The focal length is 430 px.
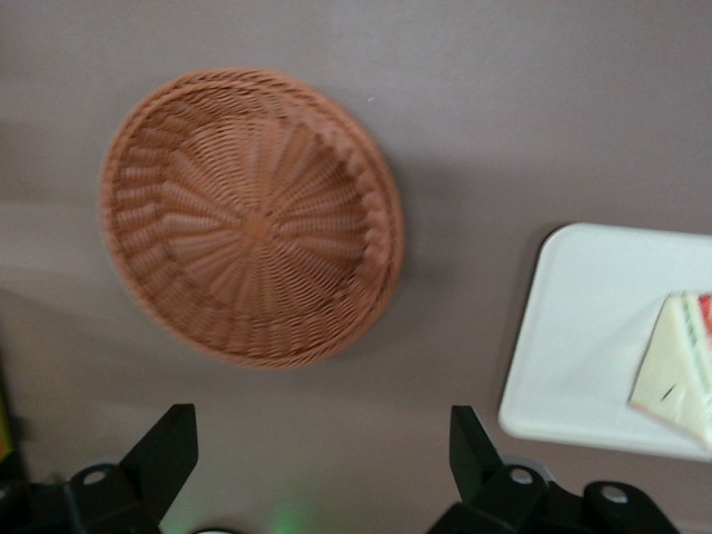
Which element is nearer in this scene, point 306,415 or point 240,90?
point 240,90

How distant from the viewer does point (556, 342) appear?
47.4cm

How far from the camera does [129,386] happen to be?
0.562 m

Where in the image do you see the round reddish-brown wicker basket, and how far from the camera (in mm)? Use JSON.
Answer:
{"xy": [250, 217], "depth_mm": 447}

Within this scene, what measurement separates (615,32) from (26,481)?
3.018ft

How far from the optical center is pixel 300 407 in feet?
1.794

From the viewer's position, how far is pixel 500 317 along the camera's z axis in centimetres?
47.3

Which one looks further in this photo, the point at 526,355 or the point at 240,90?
the point at 526,355

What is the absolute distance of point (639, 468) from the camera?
53.4 centimetres

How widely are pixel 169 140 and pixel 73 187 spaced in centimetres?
13.9

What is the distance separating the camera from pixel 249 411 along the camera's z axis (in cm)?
55.8

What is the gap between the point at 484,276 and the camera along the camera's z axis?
1.497 ft

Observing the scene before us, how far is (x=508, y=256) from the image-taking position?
1.462 feet

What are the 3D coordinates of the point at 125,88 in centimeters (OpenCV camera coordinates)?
(-22.9, -18.1, 41.9)

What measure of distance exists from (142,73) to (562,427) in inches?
23.60

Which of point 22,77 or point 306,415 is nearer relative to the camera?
point 22,77

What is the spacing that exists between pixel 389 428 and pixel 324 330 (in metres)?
0.178

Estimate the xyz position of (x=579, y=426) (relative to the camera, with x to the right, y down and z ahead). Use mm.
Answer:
(264, 184, 514)
